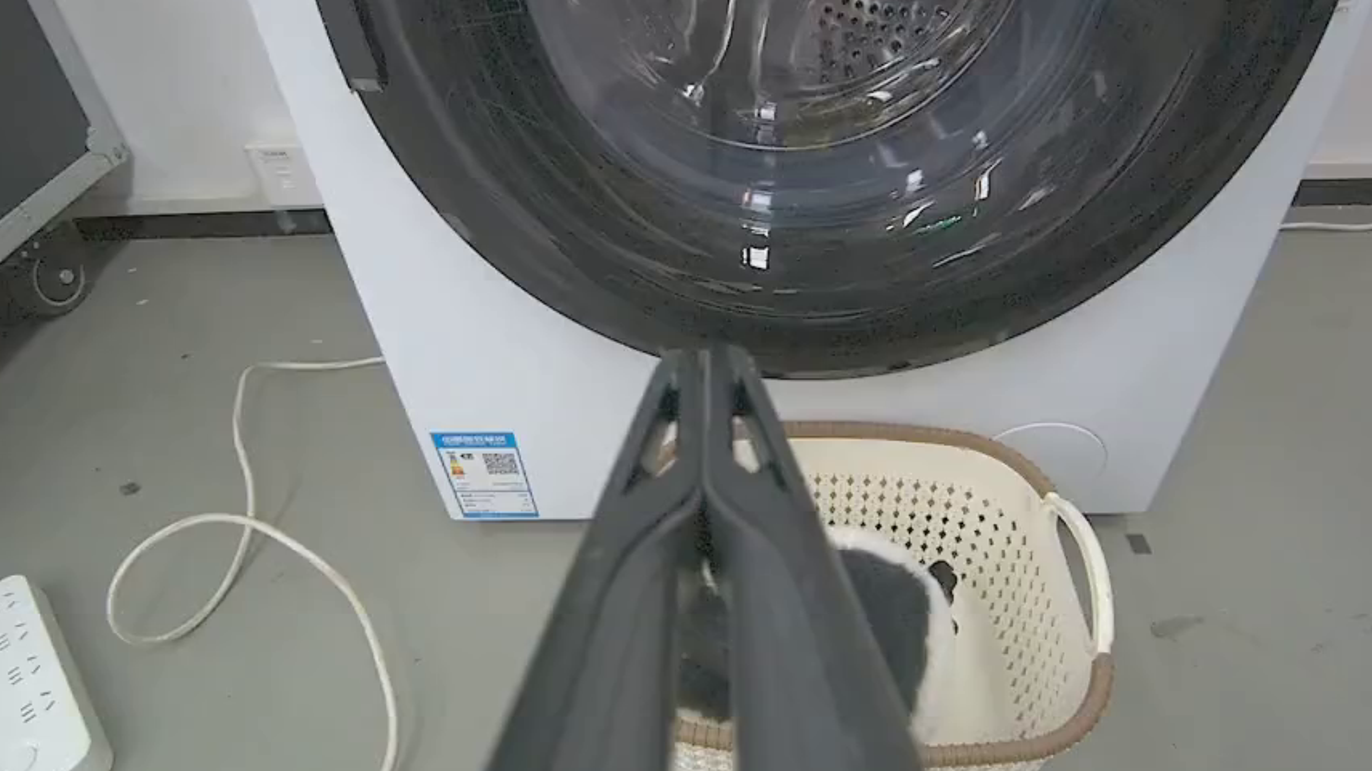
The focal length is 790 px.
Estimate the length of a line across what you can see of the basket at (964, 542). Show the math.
Real span ≈ 23.6 cm
Endpoints: (917, 428), (1053, 756)
Span in pixels = √((1053 − 917)² + (756 − 428)²) = 355 px
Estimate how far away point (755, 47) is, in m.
0.478
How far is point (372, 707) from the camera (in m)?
0.604
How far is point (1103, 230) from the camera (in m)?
0.441
